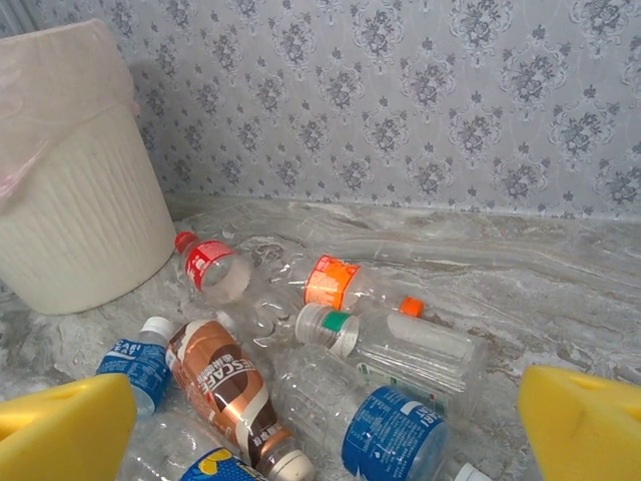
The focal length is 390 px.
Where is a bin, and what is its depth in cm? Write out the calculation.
Pixel: (70, 210)
Opposite edges: (43, 31), (98, 305)
Size in the image = √((98 − 43)² + (305 − 31)²) = 279 px
Actual size ≈ 31.0 cm
Distance from the camera = focal length × actual size ÷ size in the image = 390 × 31.0 ÷ 279 = 43.3 cm
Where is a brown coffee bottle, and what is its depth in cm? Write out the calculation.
Pixel: (224, 391)
Opposite edges: (213, 426), (266, 388)
Size in the image = √((266 − 213)² + (426 − 388)²) = 65 px
Actual size ≈ 4.8 cm
Distance from the camera = focal length × actual size ÷ size in the image = 390 × 4.8 ÷ 65 = 28.8 cm
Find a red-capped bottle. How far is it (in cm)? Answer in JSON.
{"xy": [205, 266], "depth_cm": 43.2}
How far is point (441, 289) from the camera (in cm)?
42.2
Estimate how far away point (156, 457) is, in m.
0.32
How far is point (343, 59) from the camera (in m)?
0.51
